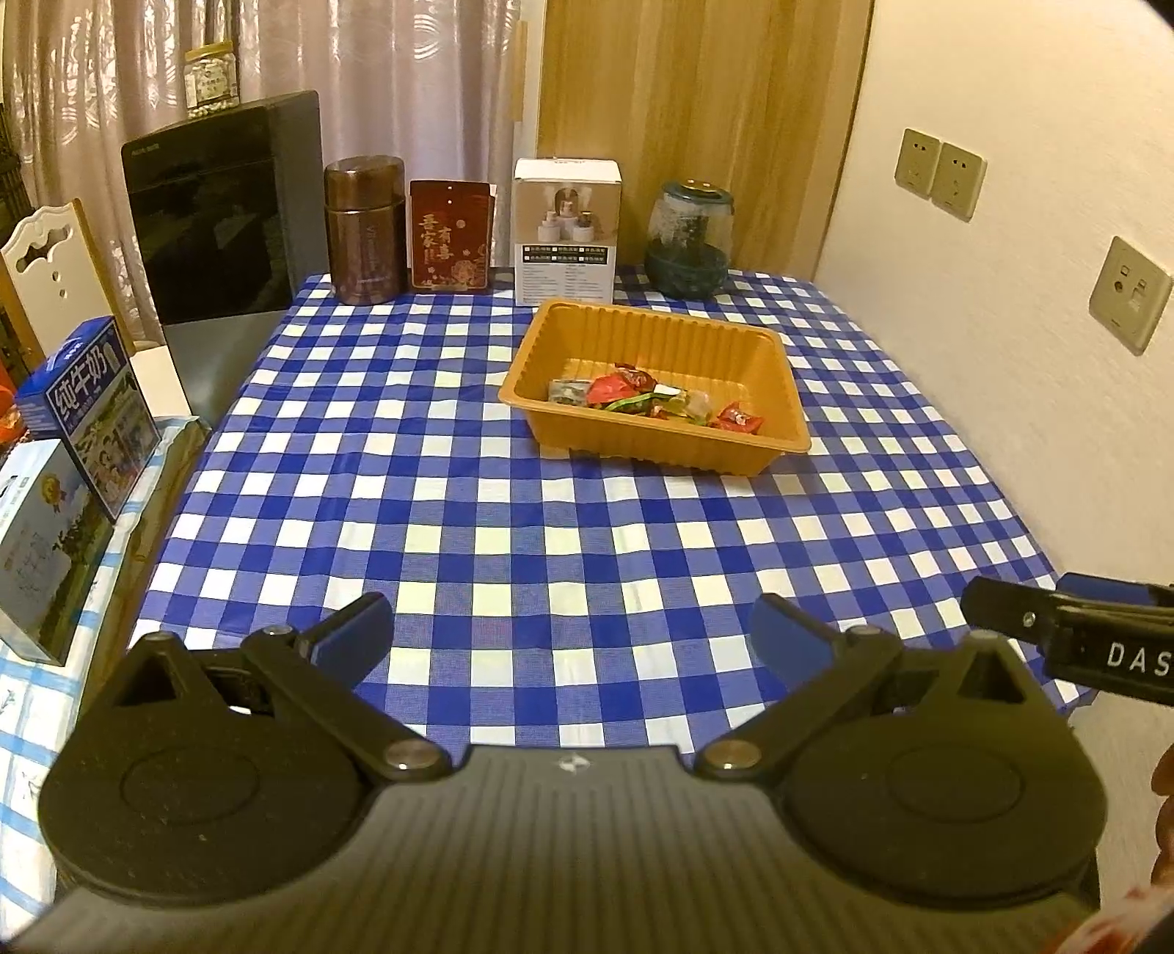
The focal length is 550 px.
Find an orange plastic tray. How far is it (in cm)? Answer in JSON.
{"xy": [735, 362], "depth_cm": 60.9}
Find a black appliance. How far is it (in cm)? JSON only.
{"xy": [226, 190], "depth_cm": 70.8}
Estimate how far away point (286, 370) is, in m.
0.580
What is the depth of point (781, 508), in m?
0.475
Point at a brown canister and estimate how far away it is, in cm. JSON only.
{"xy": [365, 187], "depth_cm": 60.8}
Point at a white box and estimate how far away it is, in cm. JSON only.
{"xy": [564, 200], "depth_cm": 63.1}
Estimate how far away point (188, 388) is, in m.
0.945
